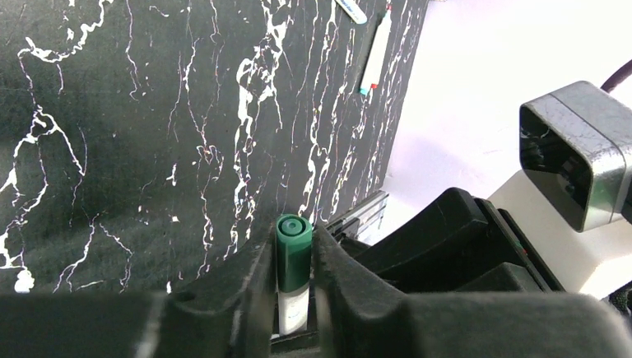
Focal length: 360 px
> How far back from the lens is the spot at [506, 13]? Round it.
68 cm
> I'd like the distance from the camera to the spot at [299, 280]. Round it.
13 cm
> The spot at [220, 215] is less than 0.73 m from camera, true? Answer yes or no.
Yes
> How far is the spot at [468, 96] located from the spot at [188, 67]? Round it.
64 cm
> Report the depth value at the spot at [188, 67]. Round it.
22 cm
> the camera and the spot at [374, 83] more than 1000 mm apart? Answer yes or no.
No
